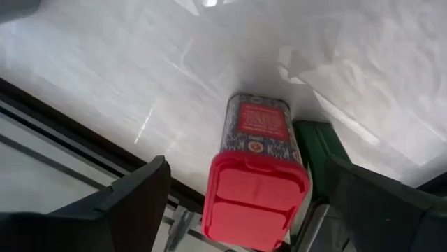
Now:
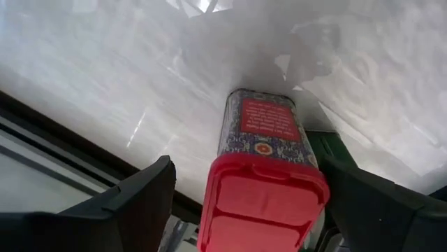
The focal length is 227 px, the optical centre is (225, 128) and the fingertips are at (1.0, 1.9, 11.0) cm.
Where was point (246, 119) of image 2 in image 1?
[242, 121]
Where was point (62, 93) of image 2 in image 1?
[77, 93]
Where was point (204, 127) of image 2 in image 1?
[208, 125]
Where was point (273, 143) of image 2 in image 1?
[264, 142]
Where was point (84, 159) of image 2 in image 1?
[98, 154]
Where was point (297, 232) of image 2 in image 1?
[284, 216]
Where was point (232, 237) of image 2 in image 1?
[230, 219]
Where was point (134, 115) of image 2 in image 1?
[143, 113]
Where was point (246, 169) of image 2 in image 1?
[240, 163]
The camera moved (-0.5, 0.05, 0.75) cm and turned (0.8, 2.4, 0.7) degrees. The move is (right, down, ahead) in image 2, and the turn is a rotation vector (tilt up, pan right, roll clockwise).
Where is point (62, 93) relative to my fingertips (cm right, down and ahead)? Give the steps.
Match in image 1: (77, 93)
Lens distortion: small
Without the rotation = (77, 93) rotated by (-0.8, -2.4, -0.7) degrees = (63, 97)
Shift in y = 97 - 93 = 4 px, too small to triangulate
Estimated depth ≈ 16.9 cm
Right of the camera ≈ -12.3 cm
Down from the camera ≈ -2.6 cm
Offset = (right, down, depth) - fingertips = (-12.3, -2.6, 16.9) - (1.0, 1.9, 11.0) = (-13.3, -4.5, 5.9) cm
Between the fingers? no
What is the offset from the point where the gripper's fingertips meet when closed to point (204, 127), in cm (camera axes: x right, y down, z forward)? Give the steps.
Match in image 1: (208, 125)
Lens distortion: small
Without the rotation = (208, 125) rotated by (-0.8, -2.4, -0.7) degrees = (198, 128)
Shift in x = 198 - 204 = -6 px, too small to triangulate
Estimated depth ≈ 17.0 cm
Right of the camera = (x - centre x) · depth / focal length = (204 - 225) · 17.0 / 227 = -1.6 cm
Down from the camera = (y - centre y) · depth / focal length = (127 - 128) · 17.0 / 227 = -0.1 cm
Offset = (right, down, depth) - fingertips = (-1.6, -0.1, 17.0) - (1.0, 1.9, 11.0) = (-2.6, -2.0, 6.0) cm
Between the fingers? no
